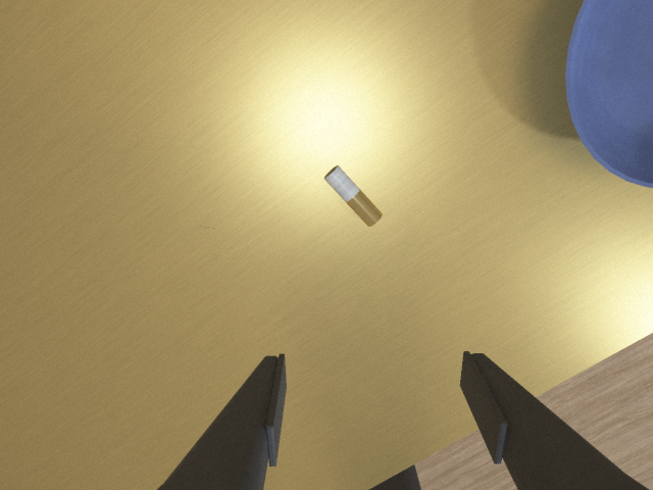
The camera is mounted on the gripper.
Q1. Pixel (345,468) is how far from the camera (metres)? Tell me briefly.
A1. About 0.411 m.

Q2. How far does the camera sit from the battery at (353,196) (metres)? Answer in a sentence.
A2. The camera is 0.309 m from the battery at (353,196).

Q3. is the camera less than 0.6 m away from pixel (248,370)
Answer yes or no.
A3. yes

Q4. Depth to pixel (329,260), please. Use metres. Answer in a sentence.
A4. I'd say 0.340 m.

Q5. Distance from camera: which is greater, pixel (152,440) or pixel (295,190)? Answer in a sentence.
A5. My answer is pixel (152,440).

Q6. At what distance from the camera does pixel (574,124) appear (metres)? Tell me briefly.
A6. Somewhere near 0.276 m.

